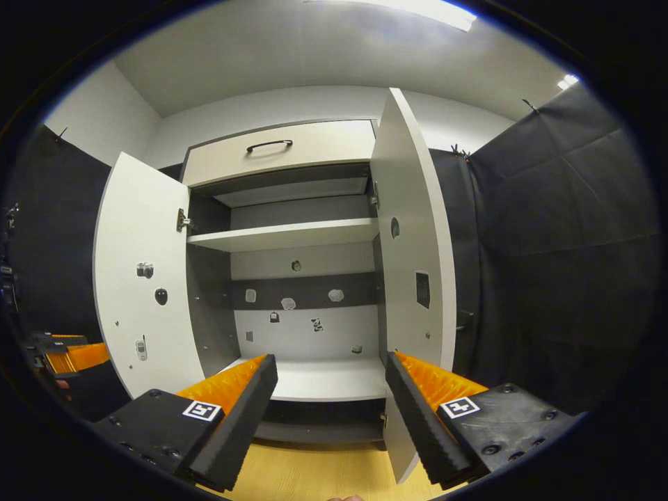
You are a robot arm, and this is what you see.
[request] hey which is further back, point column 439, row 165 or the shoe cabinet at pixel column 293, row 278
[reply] Looks like point column 439, row 165.
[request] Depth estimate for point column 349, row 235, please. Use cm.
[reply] Depth: 27.5 centimeters.
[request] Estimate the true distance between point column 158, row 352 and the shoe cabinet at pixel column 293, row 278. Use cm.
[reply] Roughly 22.9 centimeters.
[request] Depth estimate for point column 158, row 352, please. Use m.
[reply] The depth is 0.133 meters.
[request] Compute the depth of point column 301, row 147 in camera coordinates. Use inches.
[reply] I'd estimate 8.5 inches.
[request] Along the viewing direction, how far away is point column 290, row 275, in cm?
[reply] Its depth is about 33.4 centimeters.
